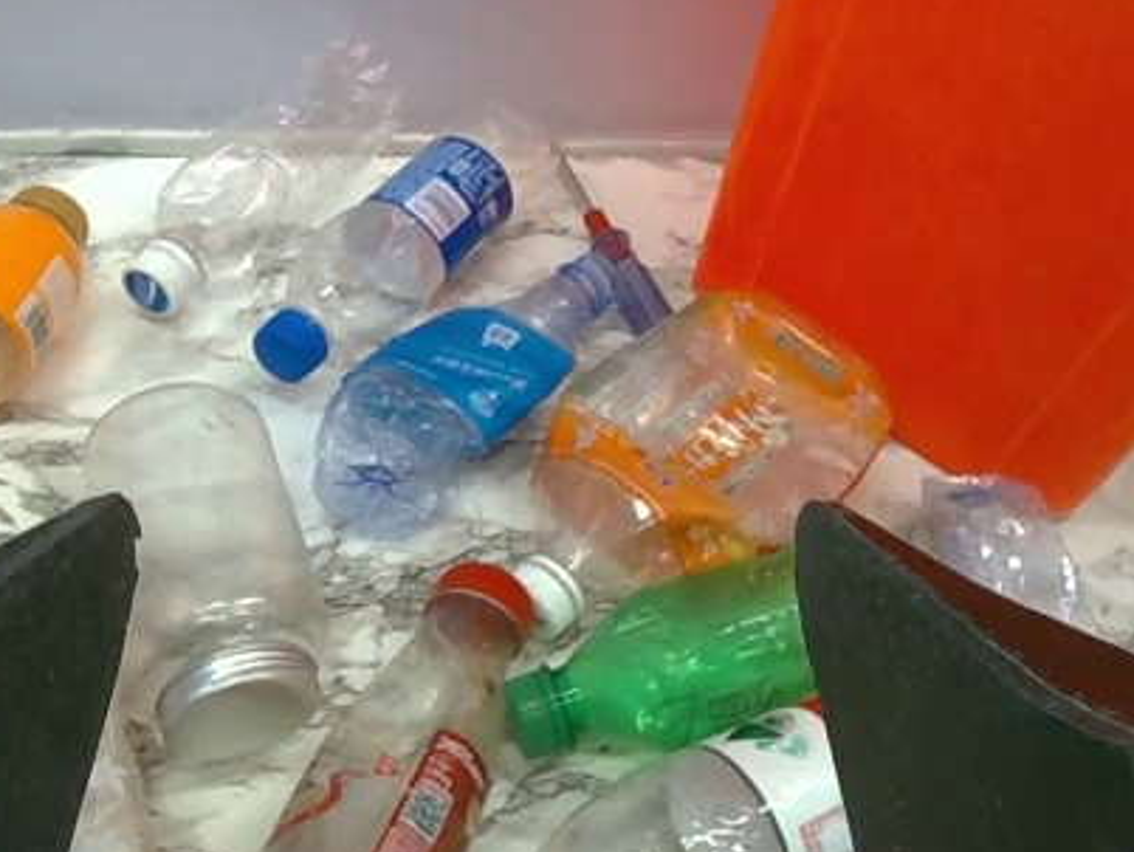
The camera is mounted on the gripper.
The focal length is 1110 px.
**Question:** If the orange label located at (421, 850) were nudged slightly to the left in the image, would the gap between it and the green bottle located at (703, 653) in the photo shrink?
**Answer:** no

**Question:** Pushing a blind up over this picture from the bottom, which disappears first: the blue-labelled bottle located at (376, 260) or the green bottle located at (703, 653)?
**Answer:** the green bottle

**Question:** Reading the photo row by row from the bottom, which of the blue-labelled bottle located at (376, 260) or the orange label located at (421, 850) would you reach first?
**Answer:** the orange label

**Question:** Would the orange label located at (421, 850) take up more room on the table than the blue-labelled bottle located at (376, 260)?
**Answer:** no

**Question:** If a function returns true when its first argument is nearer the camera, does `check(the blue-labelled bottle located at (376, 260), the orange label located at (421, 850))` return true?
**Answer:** no

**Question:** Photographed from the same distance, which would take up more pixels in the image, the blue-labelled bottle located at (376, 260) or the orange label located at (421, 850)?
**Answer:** the blue-labelled bottle

